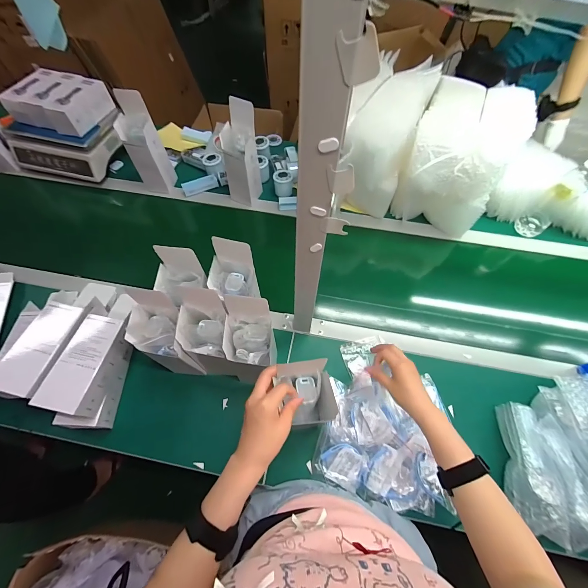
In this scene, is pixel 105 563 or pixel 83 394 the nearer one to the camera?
pixel 83 394

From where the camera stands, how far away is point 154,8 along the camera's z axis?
1.652 m

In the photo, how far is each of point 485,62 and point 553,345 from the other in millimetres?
906

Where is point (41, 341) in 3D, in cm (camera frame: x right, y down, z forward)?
(-43.3, 8.1, 48.4)

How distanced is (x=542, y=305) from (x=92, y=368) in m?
1.338

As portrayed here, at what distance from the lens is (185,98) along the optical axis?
198.4cm

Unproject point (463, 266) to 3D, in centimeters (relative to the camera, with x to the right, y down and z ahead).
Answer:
(60.7, -9.7, 101.2)

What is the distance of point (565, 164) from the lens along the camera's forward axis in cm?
73.2

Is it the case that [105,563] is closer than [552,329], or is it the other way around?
[105,563]

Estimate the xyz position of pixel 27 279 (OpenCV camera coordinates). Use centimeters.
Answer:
(-65.7, -3.5, 69.5)

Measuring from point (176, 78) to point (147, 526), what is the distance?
2.447 m

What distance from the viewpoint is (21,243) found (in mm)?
1128

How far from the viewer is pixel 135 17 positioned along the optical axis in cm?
160.2

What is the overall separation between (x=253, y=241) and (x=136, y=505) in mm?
1062

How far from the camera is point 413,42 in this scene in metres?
1.448

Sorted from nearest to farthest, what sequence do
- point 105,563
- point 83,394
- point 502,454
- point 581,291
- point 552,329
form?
point 83,394, point 502,454, point 105,563, point 552,329, point 581,291

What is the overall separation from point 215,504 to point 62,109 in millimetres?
977

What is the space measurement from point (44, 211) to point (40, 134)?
0.349 meters

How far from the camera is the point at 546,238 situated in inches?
32.84

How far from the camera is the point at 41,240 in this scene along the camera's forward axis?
1122mm

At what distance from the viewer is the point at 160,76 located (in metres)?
1.810

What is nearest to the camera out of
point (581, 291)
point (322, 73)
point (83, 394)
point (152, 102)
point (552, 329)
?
point (322, 73)
